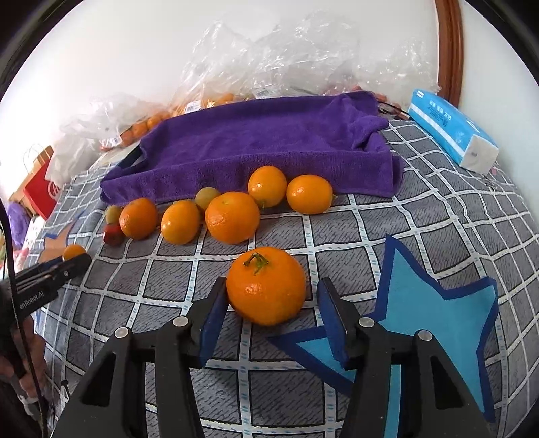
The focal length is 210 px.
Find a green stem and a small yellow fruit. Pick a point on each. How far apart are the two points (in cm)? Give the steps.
Green stem: at (262, 262), depth ≈ 10.1 cm
Small yellow fruit: at (206, 195), depth ≈ 16.7 cm
Difference in the image plane ≈ 6.8 cm
Depth difference = 16.7 − 10.1 = 6.6 cm
Distance = √(difference in the image plane² + depth difference²) = √(6.8² + 6.6²) = 9.5 cm
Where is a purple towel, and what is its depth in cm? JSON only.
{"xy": [328, 137], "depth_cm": 23.1}
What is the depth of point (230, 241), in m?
0.143
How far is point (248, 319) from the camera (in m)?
0.100
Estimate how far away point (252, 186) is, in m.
0.155
